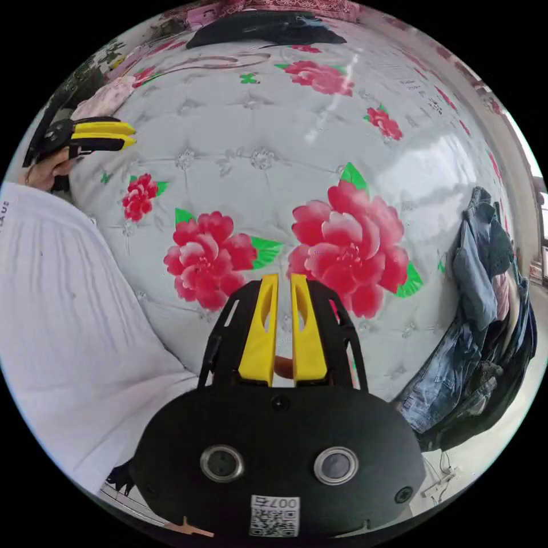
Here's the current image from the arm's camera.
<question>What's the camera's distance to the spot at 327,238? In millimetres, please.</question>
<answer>198 millimetres</answer>
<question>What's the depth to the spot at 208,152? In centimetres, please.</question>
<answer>17.2 centimetres</answer>
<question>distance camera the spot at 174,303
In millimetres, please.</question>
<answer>207 millimetres</answer>
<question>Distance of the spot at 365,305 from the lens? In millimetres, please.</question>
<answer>215 millimetres</answer>
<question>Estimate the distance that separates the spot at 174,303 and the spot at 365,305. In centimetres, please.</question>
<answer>28.2 centimetres</answer>
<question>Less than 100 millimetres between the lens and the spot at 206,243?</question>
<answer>no</answer>
